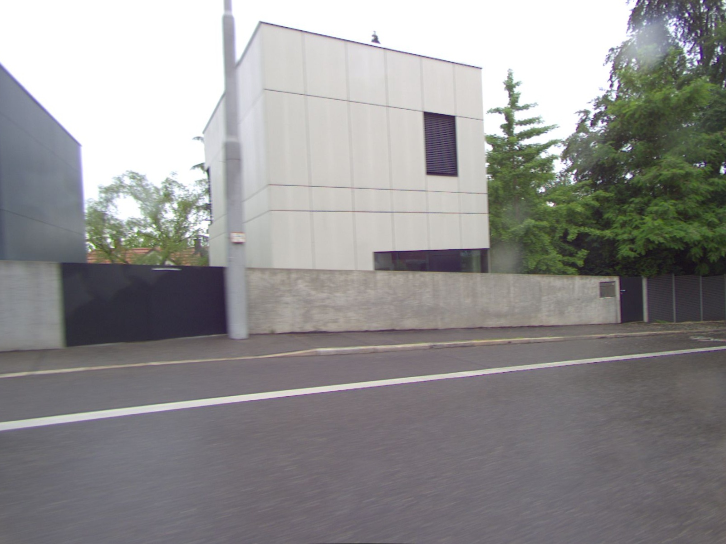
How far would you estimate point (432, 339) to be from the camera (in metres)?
9.16

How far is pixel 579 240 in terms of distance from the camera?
57.0ft

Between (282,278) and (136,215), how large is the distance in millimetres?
25213

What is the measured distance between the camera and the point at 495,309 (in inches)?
481

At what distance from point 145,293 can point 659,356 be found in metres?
9.67

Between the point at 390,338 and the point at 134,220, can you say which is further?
the point at 134,220

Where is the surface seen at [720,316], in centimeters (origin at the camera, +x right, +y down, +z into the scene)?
(1376, 165, 1710)

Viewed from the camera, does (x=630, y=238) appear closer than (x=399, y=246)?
No

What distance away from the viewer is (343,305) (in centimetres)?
1004

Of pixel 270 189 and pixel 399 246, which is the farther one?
pixel 399 246

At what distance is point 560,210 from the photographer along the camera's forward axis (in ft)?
51.8

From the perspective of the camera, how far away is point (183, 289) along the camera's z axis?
8.51 metres

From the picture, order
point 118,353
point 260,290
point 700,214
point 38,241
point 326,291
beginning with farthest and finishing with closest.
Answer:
1. point 700,214
2. point 38,241
3. point 326,291
4. point 260,290
5. point 118,353

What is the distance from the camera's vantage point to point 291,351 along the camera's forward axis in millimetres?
7688

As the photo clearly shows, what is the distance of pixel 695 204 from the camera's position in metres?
15.6

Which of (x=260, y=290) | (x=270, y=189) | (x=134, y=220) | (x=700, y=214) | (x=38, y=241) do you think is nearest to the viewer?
(x=260, y=290)

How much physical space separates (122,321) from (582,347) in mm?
9009

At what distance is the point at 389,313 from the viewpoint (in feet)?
34.9

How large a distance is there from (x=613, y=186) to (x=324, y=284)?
40.3ft

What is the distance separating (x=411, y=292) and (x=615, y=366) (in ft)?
15.5

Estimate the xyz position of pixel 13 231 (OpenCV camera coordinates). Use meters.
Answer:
(-8.06, -0.89, 10.35)

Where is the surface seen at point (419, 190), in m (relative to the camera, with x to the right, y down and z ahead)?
(1.63, -2.28, 13.03)

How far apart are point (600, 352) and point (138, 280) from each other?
8.97 metres
